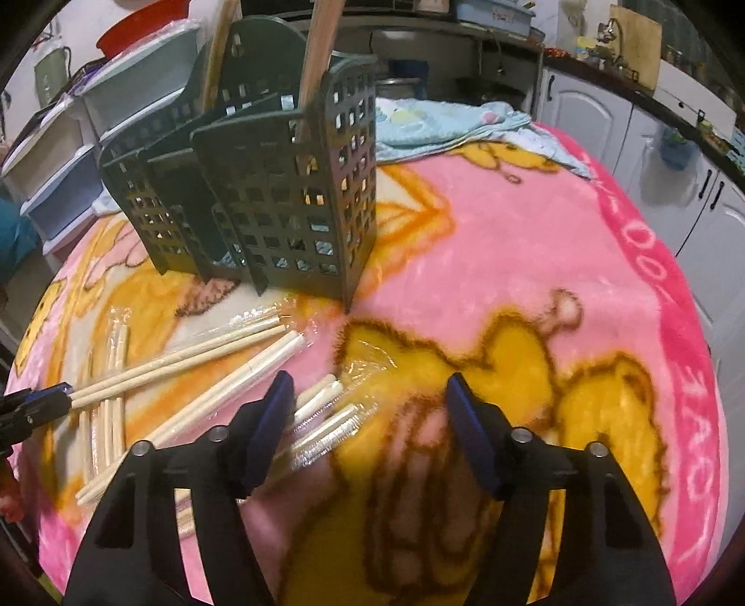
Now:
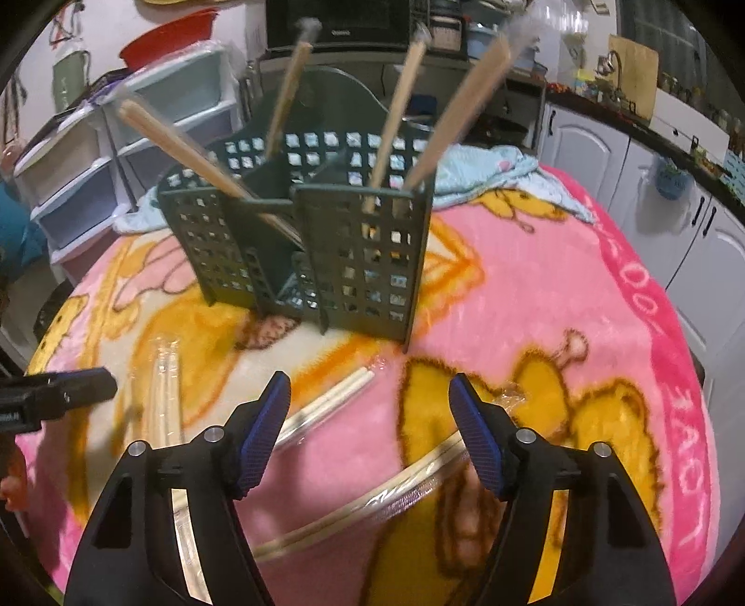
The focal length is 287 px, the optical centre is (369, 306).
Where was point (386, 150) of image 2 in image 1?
[308, 85]
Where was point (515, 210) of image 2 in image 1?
[499, 161]
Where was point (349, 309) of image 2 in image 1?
[278, 264]
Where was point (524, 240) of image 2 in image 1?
[507, 191]
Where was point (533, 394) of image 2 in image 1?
[507, 367]
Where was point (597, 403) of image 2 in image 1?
[592, 383]
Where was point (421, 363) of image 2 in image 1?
[362, 326]
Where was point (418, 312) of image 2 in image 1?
[369, 268]
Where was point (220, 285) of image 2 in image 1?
[164, 251]
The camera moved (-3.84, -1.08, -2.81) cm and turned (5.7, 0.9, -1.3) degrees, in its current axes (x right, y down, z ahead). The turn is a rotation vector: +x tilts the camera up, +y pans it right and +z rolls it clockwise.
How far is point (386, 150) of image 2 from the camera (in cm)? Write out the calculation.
Same point in image 1: (308, 85)
Lens distortion: too large to triangulate
Depth: about 14.6 cm
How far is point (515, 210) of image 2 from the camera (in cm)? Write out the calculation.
Same point in image 1: (499, 161)
Lens distortion: too large to triangulate
Depth: about 31.2 cm
